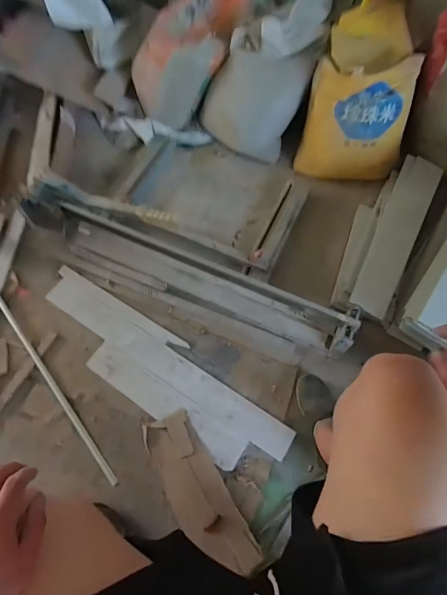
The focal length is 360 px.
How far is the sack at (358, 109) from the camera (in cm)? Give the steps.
Endpoints: (294, 170), (423, 57)
Physical span ~ 55.2 cm
Span in pixels = sqrt((423 - 294)**2 + (170 - 57)**2) = 171 px
Depth = focal length * physical span / span in pixels = 360 * 55.2 / 171 = 116.2 cm
